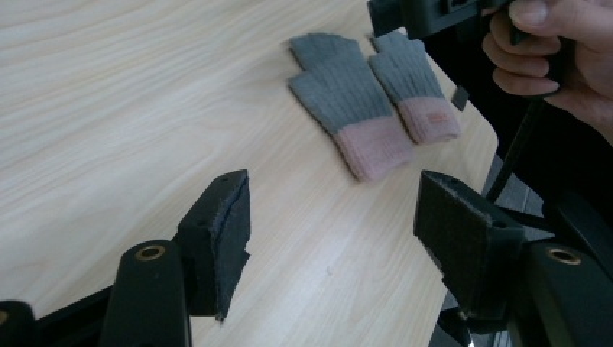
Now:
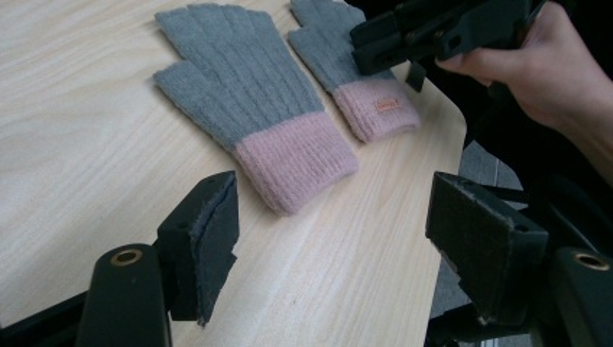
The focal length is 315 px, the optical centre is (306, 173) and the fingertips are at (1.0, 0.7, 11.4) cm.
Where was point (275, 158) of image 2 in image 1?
[362, 142]
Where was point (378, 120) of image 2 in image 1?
[430, 128]
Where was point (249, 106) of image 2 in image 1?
[345, 106]
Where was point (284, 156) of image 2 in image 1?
[367, 142]
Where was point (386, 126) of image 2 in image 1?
[435, 133]
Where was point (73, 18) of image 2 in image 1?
[242, 38]
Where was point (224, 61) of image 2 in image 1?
[330, 74]
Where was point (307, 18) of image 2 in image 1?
[382, 46]
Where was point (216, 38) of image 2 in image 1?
[324, 57]
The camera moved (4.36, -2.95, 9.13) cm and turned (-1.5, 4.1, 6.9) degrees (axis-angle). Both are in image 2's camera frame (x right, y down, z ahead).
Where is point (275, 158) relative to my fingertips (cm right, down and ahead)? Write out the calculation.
In image 1: (362, 142)
Lens distortion: small
Corrected for the turn = (362, 142) rotated by (1.5, -4.1, -6.9) degrees = (335, 129)
Parallax in x = 335 − 275 = 60 px
Pixels from centre = 335 − 306 = 29 px
Depth = (focal length × move right − pixels from centre × move ahead) / parallax = (315 × 4.36 − 29 × 9.13) / 60 = (1373.4 − 264.77) / 60 = 1108.63 / 60 = 18.5 cm
Right of the camera = (x − centre x) × depth / focal length = (275 − 306) × 18.5 / 315 = -1.8 cm
Down from the camera = (y − centre y) × depth / focal length = (158 − 173) × 18.5 / 315 = -0.9 cm
Offset = (right, down, depth) − fingertips = (-1.8, -0.9, 18.5) − (1.0, 0.7, 11.4) = (-2.8, -1.6, 7.1) cm
Would closing now pinch that exact spot? no
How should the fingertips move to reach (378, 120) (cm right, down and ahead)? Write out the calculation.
In image 1: (430, 128)
Lens distortion: small
Corrected for the turn = (430, 128) rotated by (1.5, -4.1, -6.9) degrees = (399, 108)
Parallax in x = 399 − 378 = 21 px
Pixels from centre = 399 − 306 = 93 px
Depth = (focal length × move right − pixels from centre × move ahead) / parallax = (315 × 4.36 − 93 × 9.13) / 21 = (1373.4 − 849.09) / 21 = 524.31 / 21 = 25.0 cm
Right of the camera = (x − centre x) × depth / focal length = (378 − 306) × 25.0 / 315 = 5.7 cm
Down from the camera = (y − centre y) × depth / focal length = (120 − 173) × 25.0 / 315 = -4.2 cm
Offset = (right, down, depth) − fingertips = (5.7, -4.2, 25.0) − (1.0, 0.7, 11.4) = (4.7, -4.9, 13.6) cm
Would closing now pinch that exact spot? no
